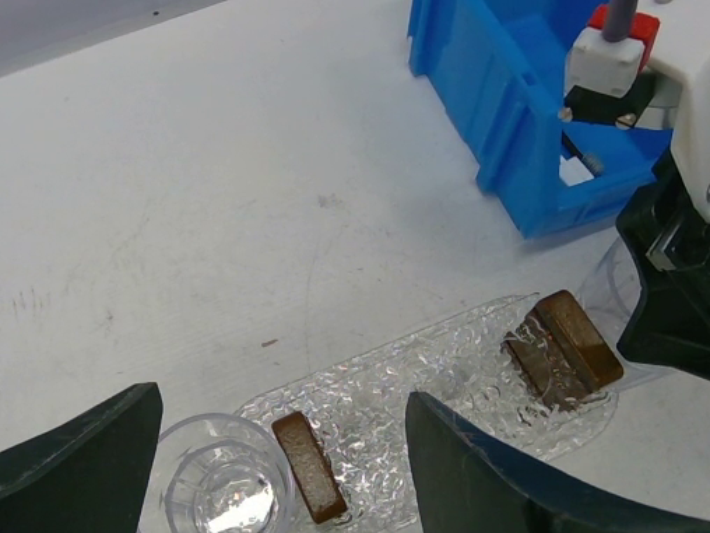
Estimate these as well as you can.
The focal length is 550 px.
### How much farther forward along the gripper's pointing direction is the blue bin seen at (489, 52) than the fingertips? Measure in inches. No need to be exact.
The blue bin seen at (489, 52) is 12 inches ahead.

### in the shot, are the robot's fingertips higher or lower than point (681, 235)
In the shot, the robot's fingertips appear lower than point (681, 235).

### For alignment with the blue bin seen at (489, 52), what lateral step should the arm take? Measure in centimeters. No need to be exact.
Estimate: 13 centimeters right.

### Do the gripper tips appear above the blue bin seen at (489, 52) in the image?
No.

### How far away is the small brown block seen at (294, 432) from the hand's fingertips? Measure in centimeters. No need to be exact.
That's about 15 centimeters.

